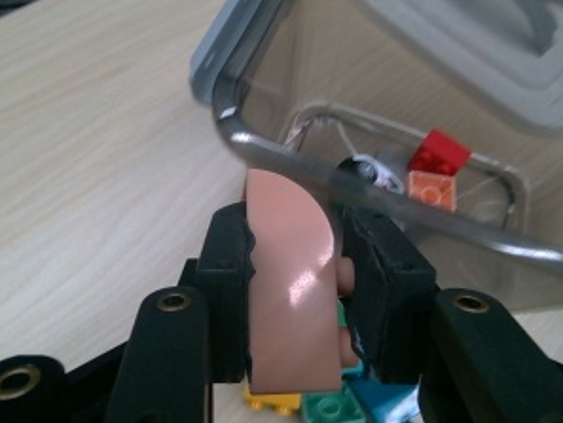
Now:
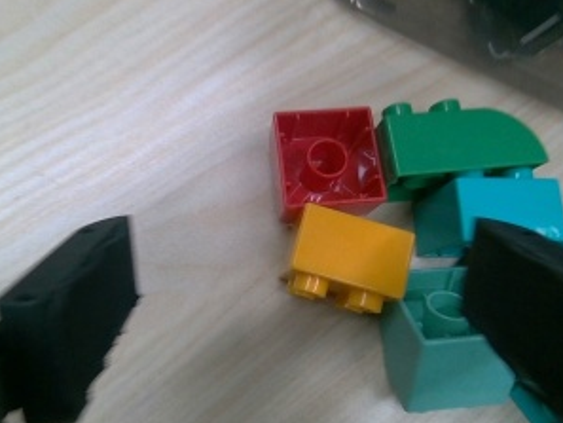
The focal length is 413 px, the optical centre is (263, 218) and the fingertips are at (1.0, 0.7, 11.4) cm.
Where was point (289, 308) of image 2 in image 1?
[248, 416]
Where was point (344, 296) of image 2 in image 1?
[277, 408]
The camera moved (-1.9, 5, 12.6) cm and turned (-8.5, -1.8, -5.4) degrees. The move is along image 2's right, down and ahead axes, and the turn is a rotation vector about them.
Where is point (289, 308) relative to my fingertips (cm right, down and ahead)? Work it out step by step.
In image 1: (248, 416)
Lens distortion: small
Corrected for the turn = (248, 416) rotated by (8.5, 1.8, 5.4) degrees = (247, 344)
Shift in x = 247 - 289 = -42 px
Pixels from centre = 247 - 263 = -16 px
Depth = (focal length * move right - pixels from centre * move ahead) / shift = (413 * (-1.9) - (-16) * 12.6) / (-42) = (-784.7 - (-201.6)) / (-42) = -583.1 / (-42) = 13.9 cm
Right of the camera = (x - centre x) * depth / focal length = (289 - 263) * 13.9 / 413 = 0.9 cm
Down from the camera = (y - centre y) * depth / focal length = (308 - 218) * 13.9 / 413 = 3.0 cm
Offset = (right, down, depth) - fingertips = (0.9, 3.0, 13.9) - (1.0, 0.7, 11.4) = (-0.1, 2.3, 2.5) cm
Between the fingers? no
